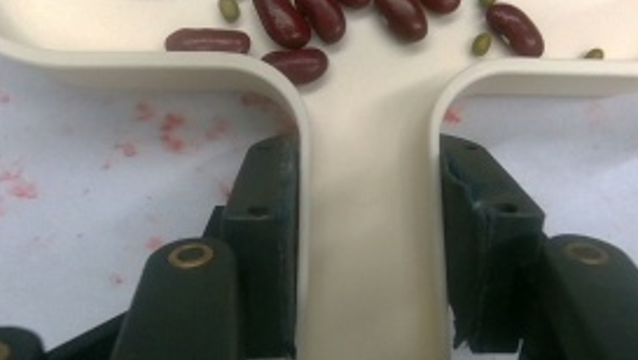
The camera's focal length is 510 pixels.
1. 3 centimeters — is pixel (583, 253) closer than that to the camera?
No
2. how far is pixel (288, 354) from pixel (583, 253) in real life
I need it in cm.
Roughly 4.1 centimeters
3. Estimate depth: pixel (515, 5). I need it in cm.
Roughly 10.3 centimeters
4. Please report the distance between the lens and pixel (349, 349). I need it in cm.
Roughly 9.5 centimeters
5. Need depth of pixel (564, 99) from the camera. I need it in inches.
Roughly 4.5 inches
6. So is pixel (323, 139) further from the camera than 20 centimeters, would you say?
No
